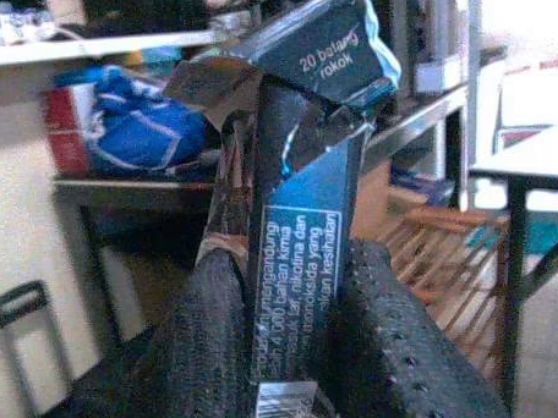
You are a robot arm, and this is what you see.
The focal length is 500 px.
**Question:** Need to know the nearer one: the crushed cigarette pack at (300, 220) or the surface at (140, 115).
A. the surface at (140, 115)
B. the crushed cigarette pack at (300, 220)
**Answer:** B

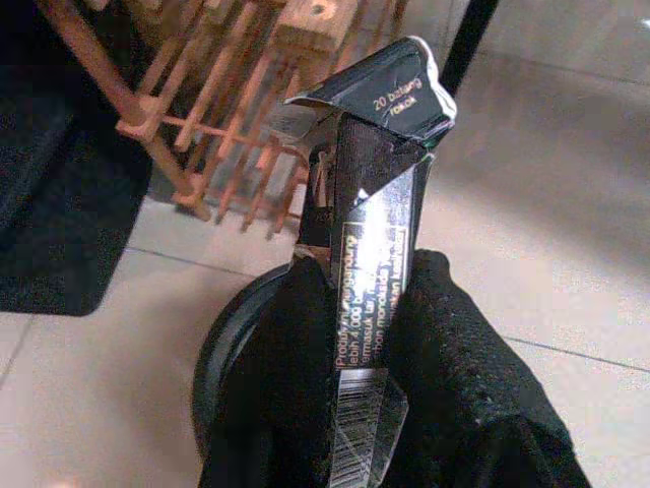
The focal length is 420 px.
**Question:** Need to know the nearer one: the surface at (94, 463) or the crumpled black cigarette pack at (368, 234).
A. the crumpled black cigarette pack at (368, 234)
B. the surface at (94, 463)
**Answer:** A

